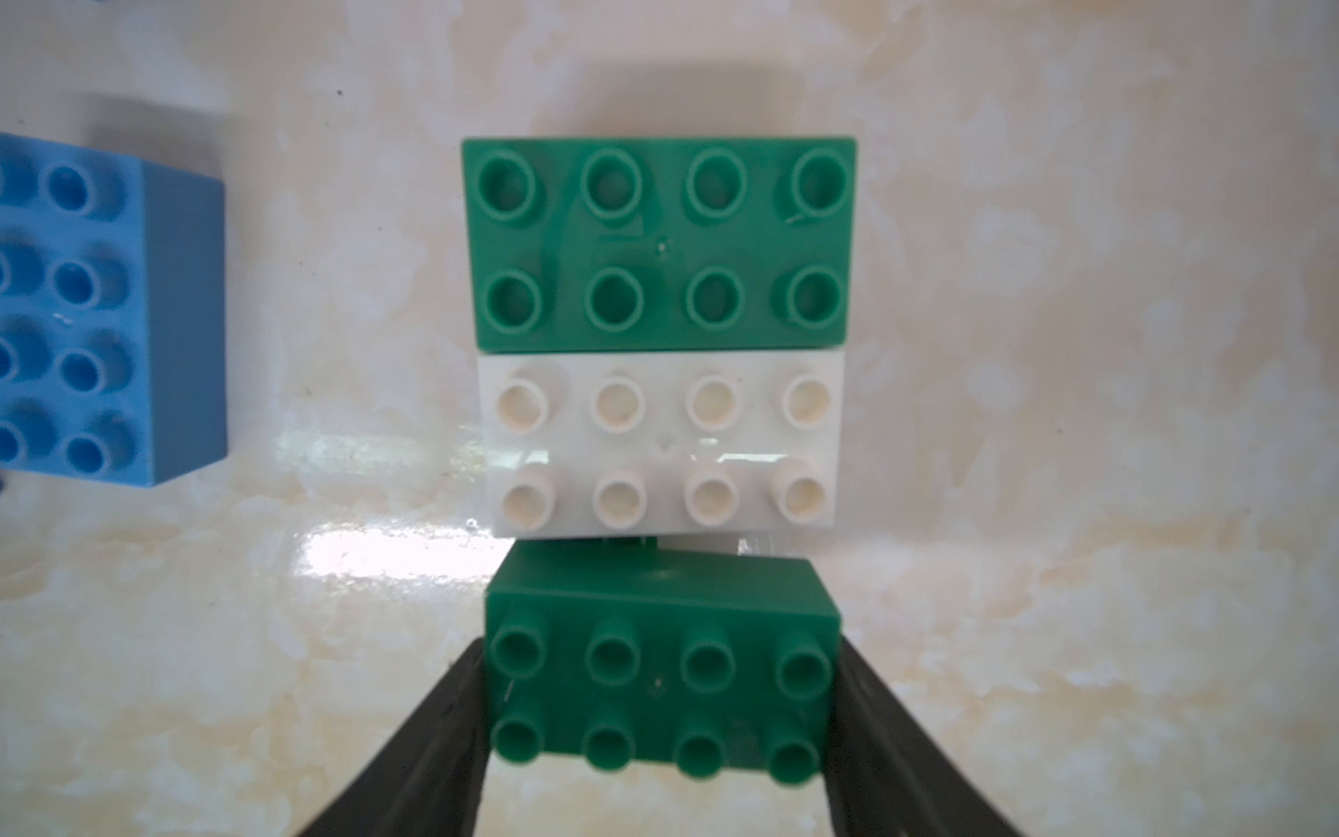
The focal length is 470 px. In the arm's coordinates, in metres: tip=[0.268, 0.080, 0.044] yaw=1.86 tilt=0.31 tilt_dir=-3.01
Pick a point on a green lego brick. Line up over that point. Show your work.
Green lego brick: pixel (644, 245)
Spot straight below the gripper: (658, 672)
Error right in the image ≈ -0.003 m
Error up in the image ≈ 0.077 m
Image right, in the arm's axes = (cos(yaw), sin(yaw)) = (cos(1.86), sin(1.86)) = (-0.285, 0.958)
Image up, in the arm's axes = (-sin(yaw), cos(yaw)) = (-0.958, -0.285)
Move = error right × image right + error up × image up = -0.003 × (-0.285, 0.958) + 0.077 × (-0.958, -0.285) = (-0.073, -0.025) m
Goal = tip + move = (0.268, 0.080) + (-0.073, -0.025) = (0.195, 0.055) m
Length of the move = √((-0.073)² + (-0.025)²) = 0.077 m
Already lined up (within 0.02 m)? 0.077 ≥ 0.02, so no
